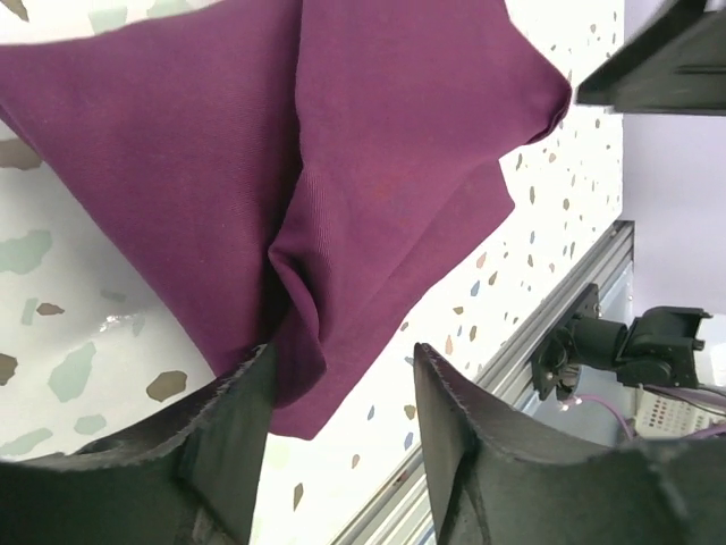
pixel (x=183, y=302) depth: 15 cm.
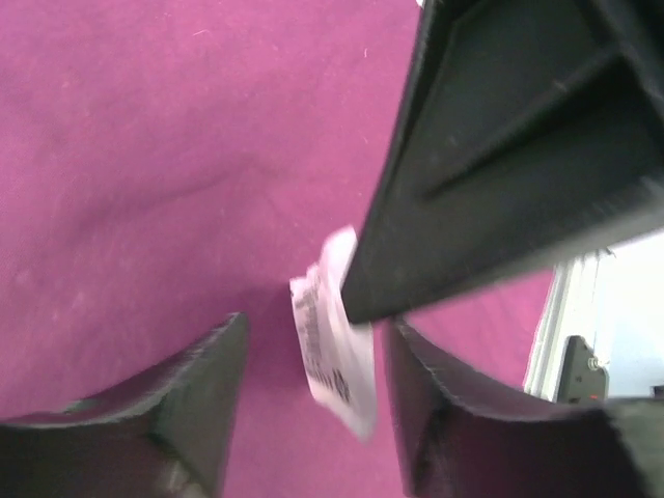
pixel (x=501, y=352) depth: 33 cm.
